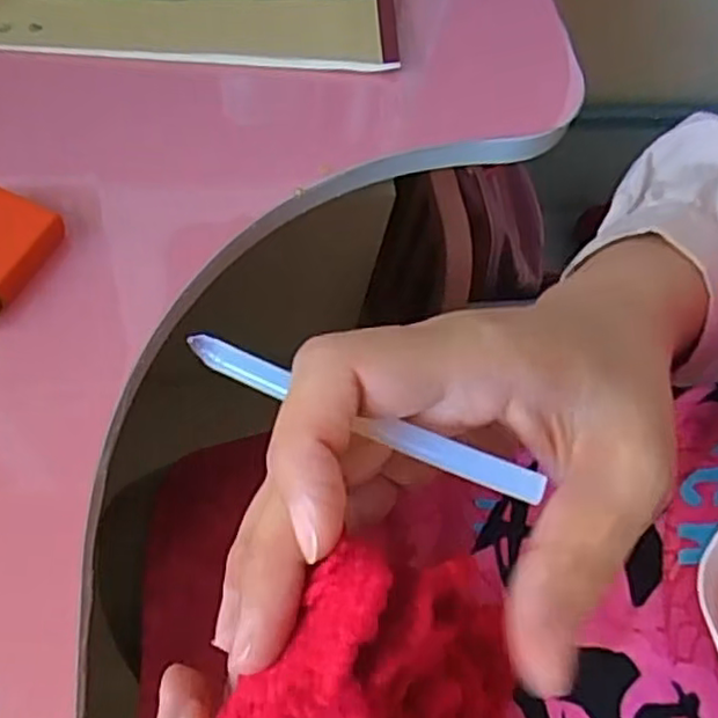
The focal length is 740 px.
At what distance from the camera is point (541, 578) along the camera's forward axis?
168 mm

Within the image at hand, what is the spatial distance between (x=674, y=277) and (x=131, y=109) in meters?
0.55

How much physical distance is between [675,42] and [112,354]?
938 mm

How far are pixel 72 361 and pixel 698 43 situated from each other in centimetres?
102.9

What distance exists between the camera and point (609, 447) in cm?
19.0

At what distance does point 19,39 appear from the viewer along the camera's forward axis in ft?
1.17

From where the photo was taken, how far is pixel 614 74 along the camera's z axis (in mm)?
1056

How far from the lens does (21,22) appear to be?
36.3 cm

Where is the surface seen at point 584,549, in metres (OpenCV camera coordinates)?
(0.050, 0.043, 0.173)

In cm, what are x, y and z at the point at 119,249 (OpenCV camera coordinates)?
(-26.1, -12.0, 78.4)

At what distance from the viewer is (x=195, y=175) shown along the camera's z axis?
75.4 cm

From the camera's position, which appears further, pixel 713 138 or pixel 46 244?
pixel 713 138

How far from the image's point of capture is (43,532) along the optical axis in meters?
1.22

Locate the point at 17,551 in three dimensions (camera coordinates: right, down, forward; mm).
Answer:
(-583, 330, 1208)

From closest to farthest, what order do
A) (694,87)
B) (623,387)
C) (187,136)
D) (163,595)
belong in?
(623,387) < (163,595) < (187,136) < (694,87)

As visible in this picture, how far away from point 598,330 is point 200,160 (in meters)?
0.61

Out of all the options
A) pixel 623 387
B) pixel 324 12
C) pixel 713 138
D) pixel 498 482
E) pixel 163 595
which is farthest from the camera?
pixel 163 595

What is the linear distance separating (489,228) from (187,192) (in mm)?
347

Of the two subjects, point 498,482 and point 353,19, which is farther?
point 353,19

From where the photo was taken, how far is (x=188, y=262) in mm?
820

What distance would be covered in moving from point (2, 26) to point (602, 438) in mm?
350

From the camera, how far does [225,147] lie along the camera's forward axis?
73.7cm
